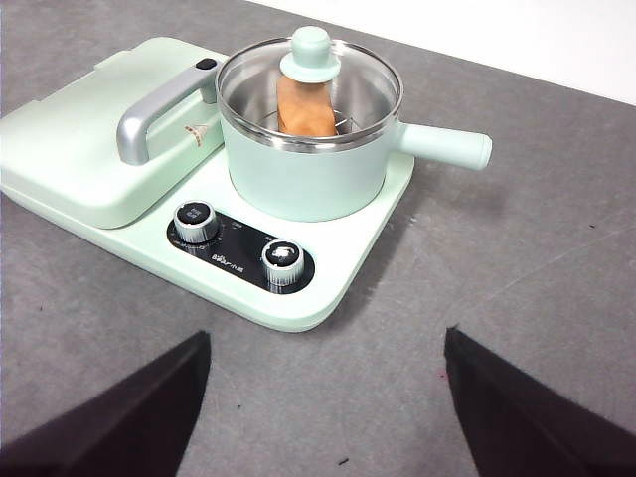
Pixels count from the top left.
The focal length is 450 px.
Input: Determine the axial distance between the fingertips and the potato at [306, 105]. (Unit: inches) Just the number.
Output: 11.2
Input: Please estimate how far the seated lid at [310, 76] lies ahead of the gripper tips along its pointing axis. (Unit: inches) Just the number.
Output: 10.8
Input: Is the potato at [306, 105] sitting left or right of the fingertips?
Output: left
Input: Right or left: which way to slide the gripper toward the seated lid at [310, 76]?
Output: left
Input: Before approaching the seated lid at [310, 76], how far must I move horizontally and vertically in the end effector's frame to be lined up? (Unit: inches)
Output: 0.5 left, then 2.5 up
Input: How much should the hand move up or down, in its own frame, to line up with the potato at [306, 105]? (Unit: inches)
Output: 1.5 up
